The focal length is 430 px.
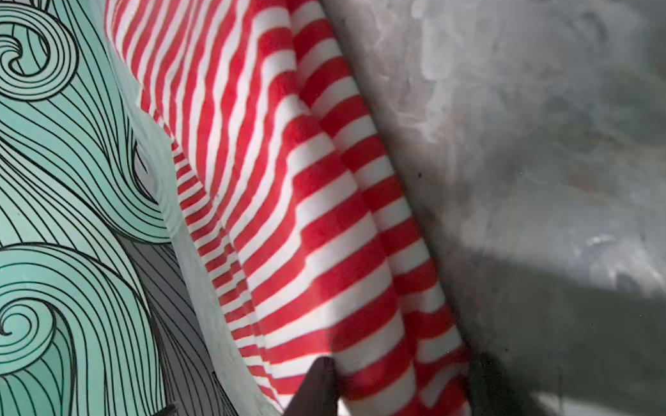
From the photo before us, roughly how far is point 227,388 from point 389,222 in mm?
578

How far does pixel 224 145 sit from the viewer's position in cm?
13.3

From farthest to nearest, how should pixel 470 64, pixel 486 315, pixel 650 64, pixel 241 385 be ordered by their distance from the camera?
pixel 241 385
pixel 486 315
pixel 470 64
pixel 650 64

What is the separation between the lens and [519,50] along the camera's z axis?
0.058 meters

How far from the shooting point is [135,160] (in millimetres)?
645

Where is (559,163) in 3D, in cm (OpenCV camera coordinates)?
(3.4, -0.6, 5.9)

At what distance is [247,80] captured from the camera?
0.112m

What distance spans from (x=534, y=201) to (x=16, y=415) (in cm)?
72.9

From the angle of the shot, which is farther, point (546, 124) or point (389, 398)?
point (389, 398)

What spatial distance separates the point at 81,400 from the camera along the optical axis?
0.661 metres

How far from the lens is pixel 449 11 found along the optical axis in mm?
66

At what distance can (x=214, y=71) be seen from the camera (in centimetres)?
12.9

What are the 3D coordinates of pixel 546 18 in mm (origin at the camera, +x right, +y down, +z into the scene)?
(29, -24, 52)

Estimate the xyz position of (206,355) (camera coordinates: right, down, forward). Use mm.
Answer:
(-180, 199, 728)

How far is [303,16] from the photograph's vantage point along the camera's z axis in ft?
0.315

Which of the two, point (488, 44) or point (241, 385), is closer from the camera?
point (488, 44)

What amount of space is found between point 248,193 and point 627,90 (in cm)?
9.7

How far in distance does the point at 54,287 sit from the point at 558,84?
69.1 cm

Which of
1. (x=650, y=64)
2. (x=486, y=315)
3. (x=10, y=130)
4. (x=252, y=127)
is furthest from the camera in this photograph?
(x=10, y=130)

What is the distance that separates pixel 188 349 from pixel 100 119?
332 mm

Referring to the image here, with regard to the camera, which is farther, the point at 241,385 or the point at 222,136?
the point at 241,385

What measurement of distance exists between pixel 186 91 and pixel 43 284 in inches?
22.57

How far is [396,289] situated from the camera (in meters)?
0.095
